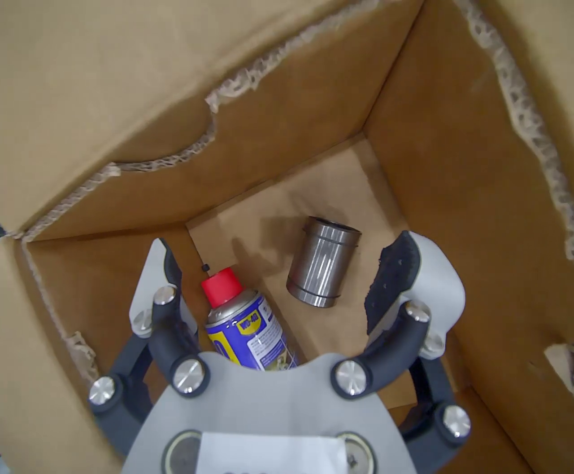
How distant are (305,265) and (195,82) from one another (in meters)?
0.144

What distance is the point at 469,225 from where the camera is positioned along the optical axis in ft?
0.378

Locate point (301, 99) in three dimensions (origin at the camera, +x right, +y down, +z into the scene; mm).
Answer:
(12, -64, 102)

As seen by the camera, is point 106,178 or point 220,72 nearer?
point 220,72

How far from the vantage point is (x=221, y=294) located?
0.205 meters

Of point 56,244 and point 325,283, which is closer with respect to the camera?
point 56,244

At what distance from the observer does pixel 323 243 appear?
17.3 centimetres

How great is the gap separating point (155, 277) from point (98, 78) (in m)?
0.082

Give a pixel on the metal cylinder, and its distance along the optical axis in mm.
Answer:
(324, 262), 174 mm

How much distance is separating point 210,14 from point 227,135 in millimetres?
47

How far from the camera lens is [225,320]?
18.6 centimetres

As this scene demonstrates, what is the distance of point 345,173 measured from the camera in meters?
0.208

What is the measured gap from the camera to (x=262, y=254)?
238mm

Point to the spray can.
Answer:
(244,328)

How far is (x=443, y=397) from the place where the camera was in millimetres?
63

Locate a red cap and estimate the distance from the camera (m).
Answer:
(222, 287), 0.206 m

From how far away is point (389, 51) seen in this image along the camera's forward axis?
0.305 ft

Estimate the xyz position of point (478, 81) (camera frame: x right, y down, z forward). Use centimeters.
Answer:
(7.3, -5.4, 6.8)

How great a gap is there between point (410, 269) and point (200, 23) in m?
0.113

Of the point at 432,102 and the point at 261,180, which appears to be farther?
the point at 261,180
